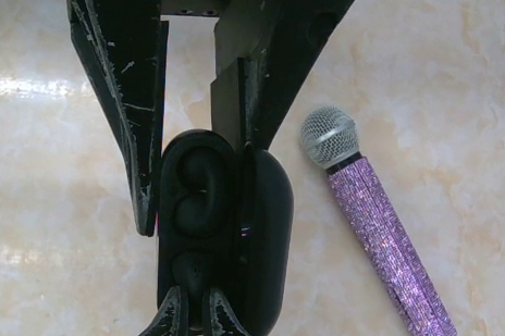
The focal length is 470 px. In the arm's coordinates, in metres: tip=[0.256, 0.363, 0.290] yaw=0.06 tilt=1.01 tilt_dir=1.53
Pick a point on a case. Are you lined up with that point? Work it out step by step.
Case: at (196, 224)
Where the gripper would land if lowered vertically: (151, 294)
Error right in the image ≈ -0.004 m
Error up in the image ≈ 0.021 m
Image right, in the arm's axes = (cos(yaw), sin(yaw)) = (cos(0.06), sin(0.06)) = (0.998, 0.060)
Image up, in the arm's axes = (-sin(yaw), cos(yaw)) = (-0.060, 0.998)
Move = error right × image right + error up × image up = -0.004 × (0.998, 0.060) + 0.021 × (-0.060, 0.998) = (-0.005, 0.021) m
New position = tip + move = (0.256, 0.363) + (-0.005, 0.021) = (0.251, 0.384) m
Distance to move = √((-0.005)² + 0.021²) = 0.022 m
Lined up (within 0.02 m)? 0.022 ≥ 0.02, so no
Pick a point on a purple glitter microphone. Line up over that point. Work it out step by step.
Purple glitter microphone: at (376, 224)
Where the gripper would land if lowered vertically: (151, 294)
Error right in the image ≈ 0.192 m
Error up in the image ≈ 0.063 m
Image right, in the arm's axes = (cos(yaw), sin(yaw)) = (cos(0.06), sin(0.06)) = (0.998, 0.060)
Image up, in the arm's axes = (-sin(yaw), cos(yaw)) = (-0.060, 0.998)
Move = error right × image right + error up × image up = 0.192 × (0.998, 0.060) + 0.063 × (-0.060, 0.998) = (0.188, 0.074) m
New position = tip + move = (0.256, 0.363) + (0.188, 0.074) = (0.444, 0.437) m
Distance to move = √(0.188² + 0.074²) = 0.202 m
Lined up before moving (within 0.02 m)? 0.202 ≥ 0.02, so no
